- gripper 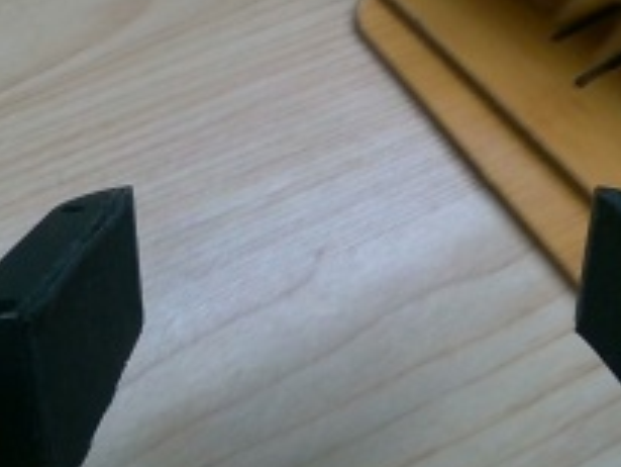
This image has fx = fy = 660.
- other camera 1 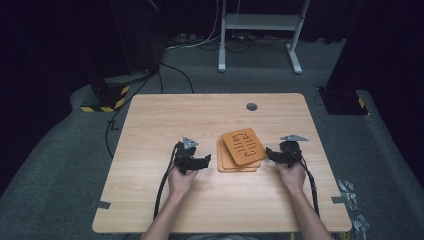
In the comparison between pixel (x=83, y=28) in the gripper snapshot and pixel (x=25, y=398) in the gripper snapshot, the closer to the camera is pixel (x=25, y=398) in the gripper snapshot.
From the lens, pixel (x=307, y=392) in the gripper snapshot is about 0.133 meters away.
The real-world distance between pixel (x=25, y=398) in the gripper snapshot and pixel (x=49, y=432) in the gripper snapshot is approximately 0.005 meters.
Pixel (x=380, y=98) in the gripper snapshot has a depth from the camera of 0.172 meters.
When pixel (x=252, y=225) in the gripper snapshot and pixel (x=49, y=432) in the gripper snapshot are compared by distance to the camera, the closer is pixel (x=49, y=432) in the gripper snapshot.
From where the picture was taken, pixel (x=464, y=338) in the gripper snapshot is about 0.143 meters away.
